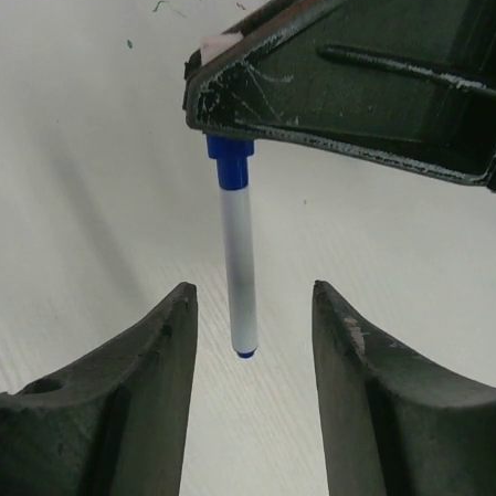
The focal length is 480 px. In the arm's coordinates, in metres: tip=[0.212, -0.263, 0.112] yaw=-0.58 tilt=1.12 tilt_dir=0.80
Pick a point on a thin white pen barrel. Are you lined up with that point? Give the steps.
Thin white pen barrel: pixel (234, 198)
Where the gripper would land if lowered straight down: (184, 306)
Gap right in the picture ≈ -0.011 m (as if seen from straight overhead; perspective puts the point's pixel right of the landing spot)
Gap up in the picture ≈ 0.025 m
Picture right, in the arm's axes = (cos(yaw), sin(yaw)) = (cos(-0.58), sin(-0.58)) = (0.836, -0.548)
Picture up, in the arm's axes = (-sin(yaw), cos(yaw)) = (0.548, 0.836)
Move = gap right × picture right + gap up × picture up = -0.011 × (0.836, -0.548) + 0.025 × (0.548, 0.836) = (0.005, 0.027) m
Target = tip + move = (0.212, -0.263) + (0.005, 0.027) = (0.217, -0.236) m
Distance to move = √(0.005² + 0.027²) = 0.027 m
Lined up (within 0.02 m)? 0.027 ≥ 0.02, so no
